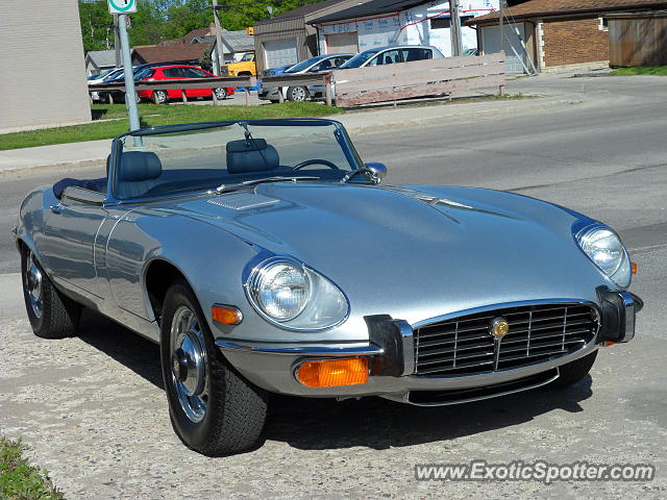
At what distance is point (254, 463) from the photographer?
4059 millimetres

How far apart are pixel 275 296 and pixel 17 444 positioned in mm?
1400

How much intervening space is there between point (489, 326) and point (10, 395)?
2.66 metres

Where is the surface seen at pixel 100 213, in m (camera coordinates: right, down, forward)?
(-1.21, -0.19, 5.27)

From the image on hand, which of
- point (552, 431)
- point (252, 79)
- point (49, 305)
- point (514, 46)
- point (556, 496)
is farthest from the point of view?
point (514, 46)

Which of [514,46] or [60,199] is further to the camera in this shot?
[514,46]

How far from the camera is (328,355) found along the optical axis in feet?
12.2

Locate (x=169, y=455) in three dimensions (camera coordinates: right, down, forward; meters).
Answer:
(-0.68, 0.85, 4.20)

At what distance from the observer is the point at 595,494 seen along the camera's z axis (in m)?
3.59

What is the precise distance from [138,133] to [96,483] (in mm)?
2318

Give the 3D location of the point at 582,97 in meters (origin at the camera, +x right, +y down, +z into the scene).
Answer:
(6.48, -3.98, 26.41)

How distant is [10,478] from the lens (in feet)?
12.7

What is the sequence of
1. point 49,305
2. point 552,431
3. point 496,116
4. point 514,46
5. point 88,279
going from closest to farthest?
point 552,431 → point 88,279 → point 49,305 → point 496,116 → point 514,46

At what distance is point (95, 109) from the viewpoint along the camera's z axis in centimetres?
3366

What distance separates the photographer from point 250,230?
4.30 m

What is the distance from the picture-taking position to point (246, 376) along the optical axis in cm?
389

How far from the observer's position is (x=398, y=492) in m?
3.69

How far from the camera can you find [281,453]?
4164 millimetres

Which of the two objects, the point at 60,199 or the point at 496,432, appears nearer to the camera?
the point at 496,432

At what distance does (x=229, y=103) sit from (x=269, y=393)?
31010mm

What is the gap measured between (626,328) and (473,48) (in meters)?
50.0

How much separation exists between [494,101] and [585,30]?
2266 cm

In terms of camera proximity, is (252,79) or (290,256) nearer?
(290,256)
